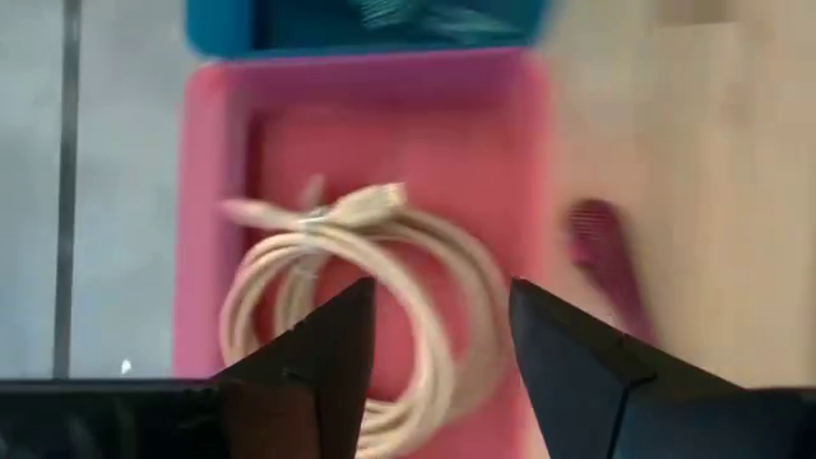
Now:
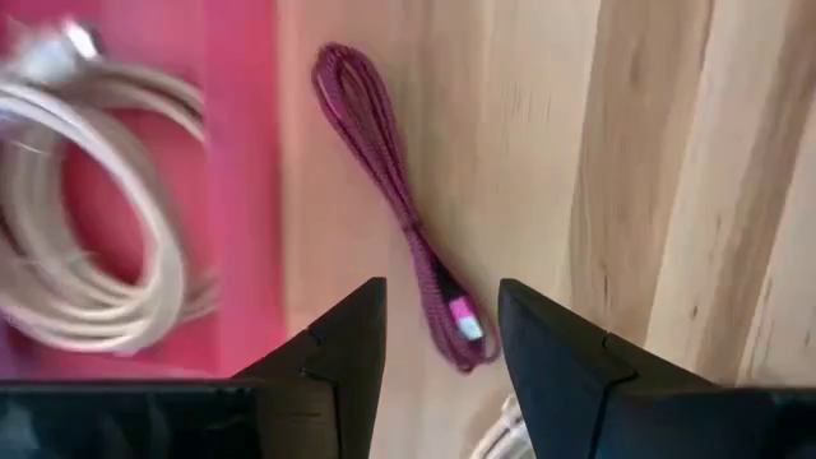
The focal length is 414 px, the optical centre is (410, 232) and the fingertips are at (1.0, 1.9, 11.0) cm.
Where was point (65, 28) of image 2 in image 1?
[386, 185]
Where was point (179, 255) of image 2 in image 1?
[451, 362]
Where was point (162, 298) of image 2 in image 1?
[426, 402]
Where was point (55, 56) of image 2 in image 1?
[369, 204]
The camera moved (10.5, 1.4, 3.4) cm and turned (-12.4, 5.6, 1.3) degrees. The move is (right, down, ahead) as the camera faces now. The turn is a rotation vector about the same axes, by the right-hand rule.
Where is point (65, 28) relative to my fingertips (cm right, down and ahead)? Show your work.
Same point in image 1: (386, 185)
Lens distortion: small
With the camera's turn undone = (386, 185) rotated by (12.4, -5.6, -1.3) degrees = (340, 90)
Parallax in x = 340 - 65 = 275 px
Pixels from centre = 340 - 410 = -70 px
Depth = (focal length · move right - pixels from centre · move ahead) / parallax = (414 · 10.5 - (-70) · 3.4) / 275 = (4347 - (-238)) / 275 = 4585 / 275 = 16.7 cm
Right of the camera ≈ -14.1 cm
Down from the camera ≈ -8.3 cm
From the fingertips = (right, down, depth) - fingertips = (-14.1, -8.3, 16.7) - (1.0, 1.9, 11.0) = (-15.1, -10.2, 5.7) cm
Between the fingers? no
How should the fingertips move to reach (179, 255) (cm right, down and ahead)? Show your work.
Same point in image 1: (451, 362)
Lens distortion: small
With the camera's turn undone = (451, 362) rotated by (12.4, -5.6, -1.3) degrees = (411, 268)
Parallax in x = 411 - 179 = 232 px
Pixels from centre = 411 - 410 = 1 px
Depth = (focal length · move right - pixels from centre · move ahead) / parallax = (414 · 10.5 - 1 · 3.4) / 232 = (4347 - 3.4) / 232 = 4343.6 / 232 = 18.7 cm
Right of the camera = (x - centre x) · depth / focal length = (179 - 410) · 18.7 / 414 = -10.4 cm
Down from the camera = (y - centre y) · depth / focal length = (255 - 232) · 18.7 / 414 = 1.0 cm
From the fingertips = (right, down, depth) - fingertips = (-10.4, 1.0, 18.7) - (1.0, 1.9, 11.0) = (-11.4, -0.9, 7.7) cm
Between the fingers? no
